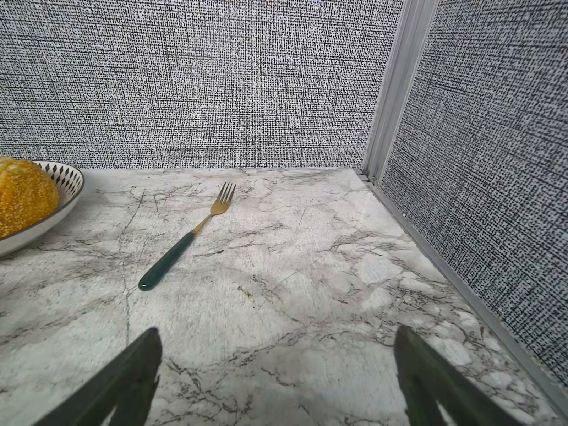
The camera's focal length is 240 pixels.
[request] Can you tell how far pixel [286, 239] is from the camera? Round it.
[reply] 13 inches
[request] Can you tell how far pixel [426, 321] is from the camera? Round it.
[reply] 9 inches
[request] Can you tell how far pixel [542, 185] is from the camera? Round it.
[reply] 10 inches
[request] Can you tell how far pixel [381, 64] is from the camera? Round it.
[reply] 16 inches
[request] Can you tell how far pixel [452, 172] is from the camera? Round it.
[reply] 14 inches
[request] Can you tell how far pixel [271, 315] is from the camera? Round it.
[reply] 9 inches
